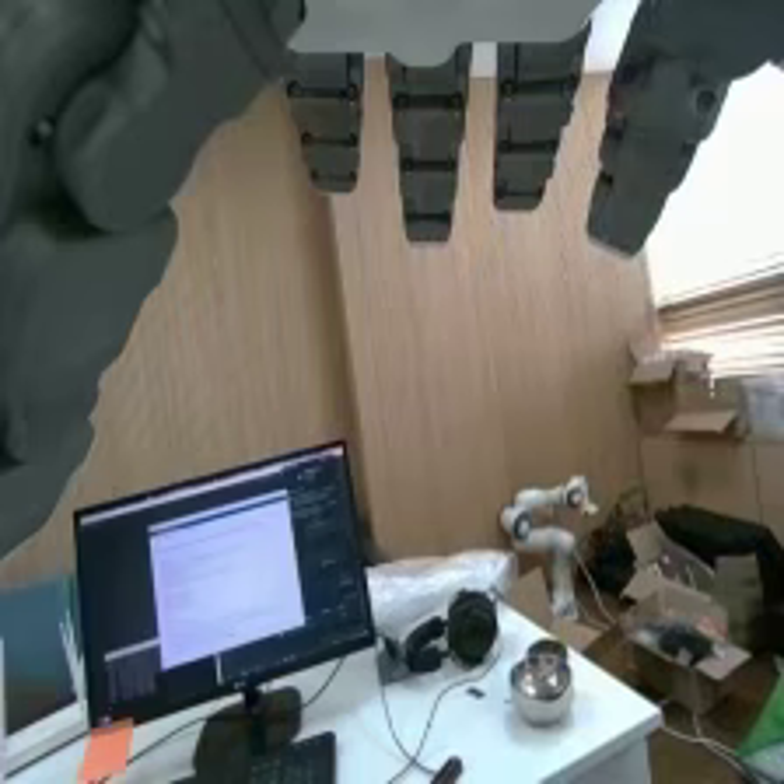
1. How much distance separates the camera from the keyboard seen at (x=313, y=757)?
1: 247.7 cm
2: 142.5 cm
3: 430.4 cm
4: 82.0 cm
4
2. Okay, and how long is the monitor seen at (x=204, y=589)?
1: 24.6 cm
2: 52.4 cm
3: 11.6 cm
2
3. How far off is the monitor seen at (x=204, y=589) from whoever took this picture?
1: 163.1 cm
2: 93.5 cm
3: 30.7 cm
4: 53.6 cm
2
